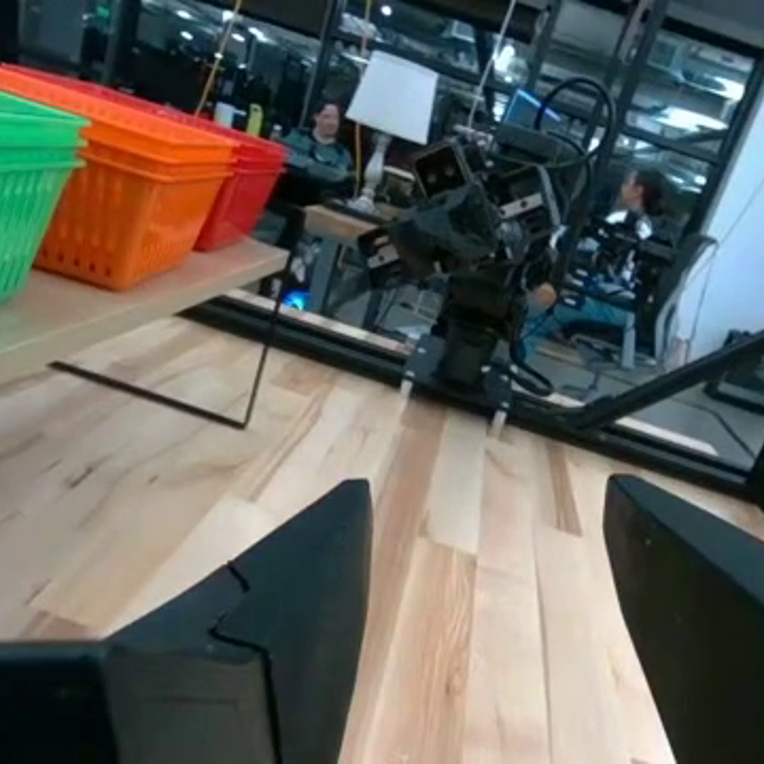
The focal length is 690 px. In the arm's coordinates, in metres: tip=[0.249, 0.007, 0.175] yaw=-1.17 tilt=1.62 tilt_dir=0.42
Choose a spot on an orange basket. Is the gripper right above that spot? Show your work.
Orange basket: at (136, 200)
Where the gripper would land: below the picture
Error right in the picture ≈ -0.142 m
Error up in the picture ≈ 0.208 m
Picture right, in the arm's axes = (cos(yaw), sin(yaw)) = (cos(-1.17), sin(-1.17)) = (0.390, -0.921)
Picture up, in the arm's axes = (-sin(yaw), cos(yaw)) = (0.921, 0.390)
Move = error right × picture right + error up × picture up = -0.142 × (0.390, -0.921) + 0.208 × (0.921, 0.390) = (0.136, 0.212) m
Target = tip + move = (0.249, 0.007) + (0.136, 0.212) = (0.385, 0.219) m
Length of the move = √(0.136² + 0.212²) = 0.252 m
Lined up (within 0.02 m)? 0.252 ≥ 0.02, so no
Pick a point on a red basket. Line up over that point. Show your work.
Red basket: at (259, 155)
Where the gripper would land: below the picture
Error right in the picture ≈ -0.136 m
Error up in the picture ≈ 0.382 m
Picture right, in the arm's axes = (cos(yaw), sin(yaw)) = (cos(-1.17), sin(-1.17)) = (0.390, -0.921)
Picture up, in the arm's axes = (-sin(yaw), cos(yaw)) = (0.921, 0.390)
Move = error right × picture right + error up × picture up = -0.136 × (0.390, -0.921) + 0.382 × (0.921, 0.390) = (0.299, 0.274) m
Target = tip + move = (0.249, 0.007) + (0.299, 0.274) = (0.548, 0.281) m
Length of the move = √(0.299² + 0.274²) = 0.406 m
Lined up before the move (within 0.02 m)? 0.406 ≥ 0.02, so no
